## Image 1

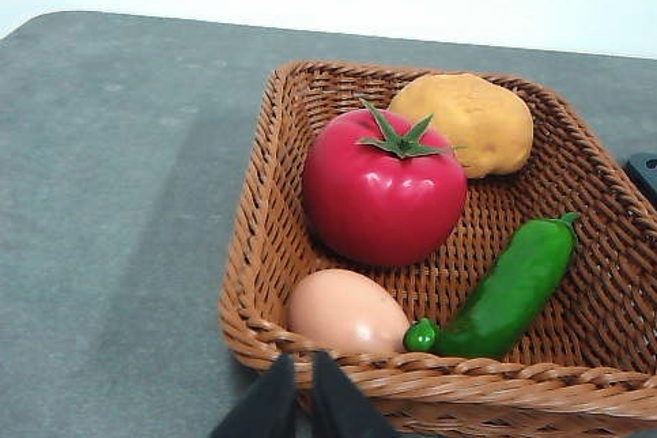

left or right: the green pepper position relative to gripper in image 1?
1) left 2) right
2
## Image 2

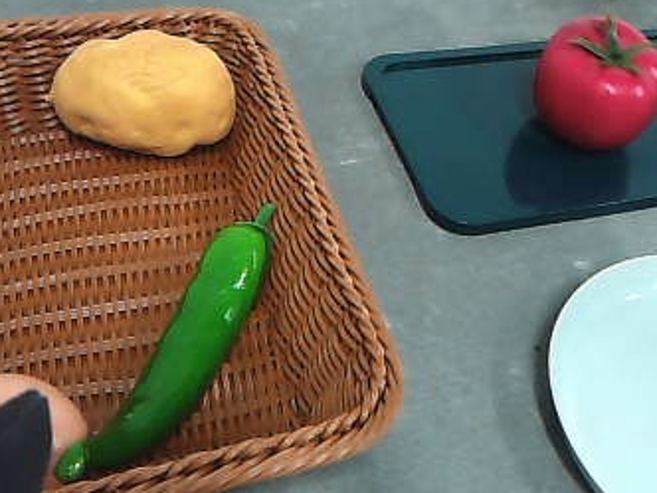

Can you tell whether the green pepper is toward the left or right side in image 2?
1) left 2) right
1
